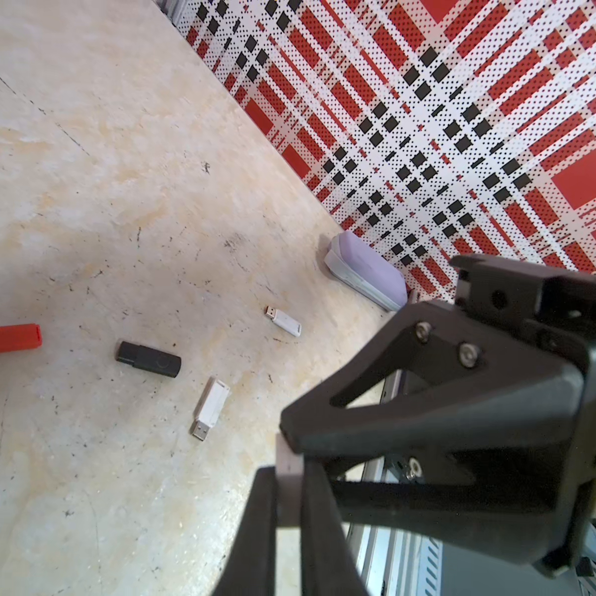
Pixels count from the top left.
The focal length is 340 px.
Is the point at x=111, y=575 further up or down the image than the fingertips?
The point at x=111, y=575 is further down in the image.
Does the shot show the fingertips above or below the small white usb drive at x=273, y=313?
The fingertips appear below the small white usb drive at x=273, y=313 in the shot.
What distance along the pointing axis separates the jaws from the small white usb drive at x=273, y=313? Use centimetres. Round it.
About 31 cm along the axis.
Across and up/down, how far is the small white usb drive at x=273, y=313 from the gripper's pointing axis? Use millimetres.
You'd move 17 mm to the left and 123 mm down.
